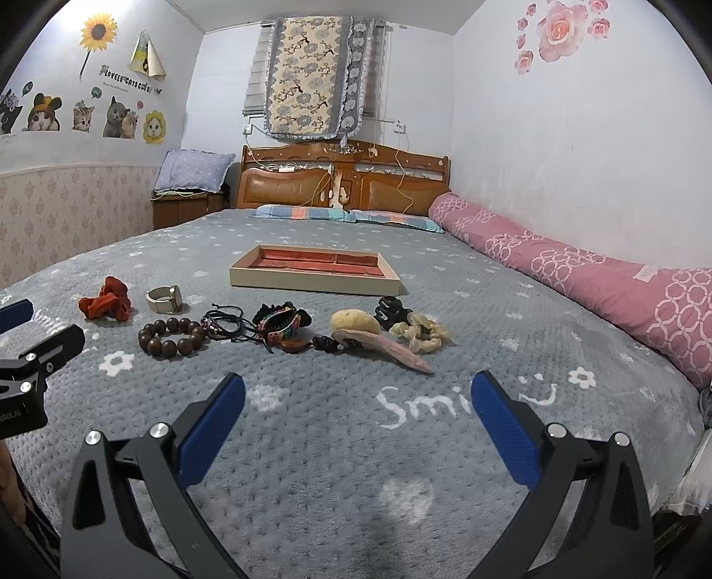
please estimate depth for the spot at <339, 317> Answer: 31.3 cm.
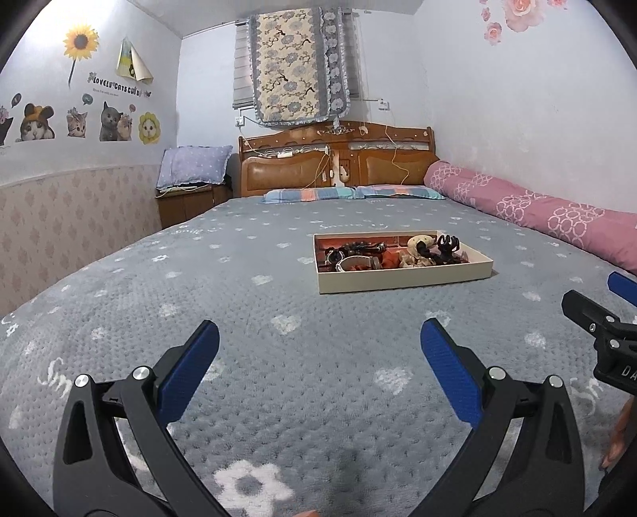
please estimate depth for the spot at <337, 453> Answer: 12.8 cm.
